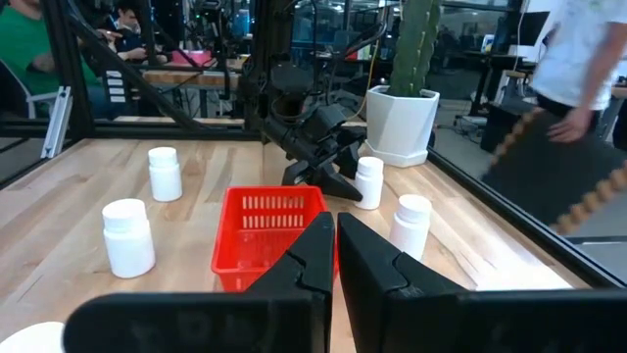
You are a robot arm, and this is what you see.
<question>Nearer to camera: the surface at 245,136, or the basket located at 269,230?</question>
<answer>the basket located at 269,230</answer>
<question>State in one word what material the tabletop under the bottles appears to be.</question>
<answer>Wood</answer>
<question>How far is the basket located at 269,230 to the table located at 509,259?</question>
<answer>about 0.294 meters</answer>
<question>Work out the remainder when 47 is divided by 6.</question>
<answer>The remainder is 5</answer>
<question>Where along the depth axis is the table located at 509,259, counting from the camera?</question>
<answer>about 0.383 meters</answer>
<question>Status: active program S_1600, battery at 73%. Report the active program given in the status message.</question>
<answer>Program S_1600</answer>
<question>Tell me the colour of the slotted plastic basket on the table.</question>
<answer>The basket is red.</answer>
<question>What distance separates the surface at 125,324 from the camera?</question>
<answer>about 0.034 meters</answer>
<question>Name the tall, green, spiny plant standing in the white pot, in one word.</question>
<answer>Cactus</answer>
